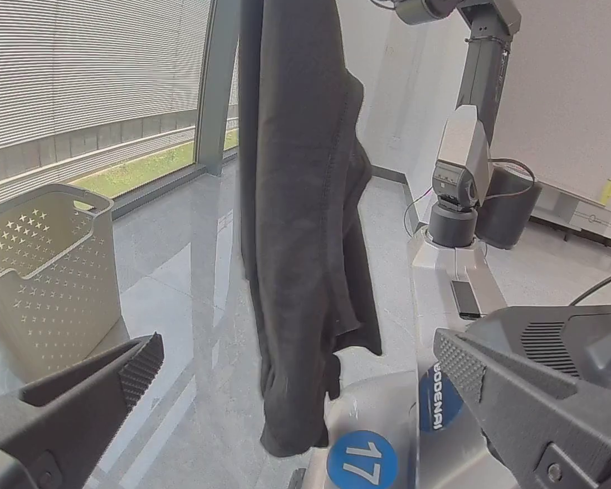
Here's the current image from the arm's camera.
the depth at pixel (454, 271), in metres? 0.461 m
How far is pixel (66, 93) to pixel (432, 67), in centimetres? 225.3 cm
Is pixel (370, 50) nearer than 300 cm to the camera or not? Yes
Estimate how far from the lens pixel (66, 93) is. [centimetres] 70.9 cm
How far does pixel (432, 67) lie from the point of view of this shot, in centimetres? 181.1 cm
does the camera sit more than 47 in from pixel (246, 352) No
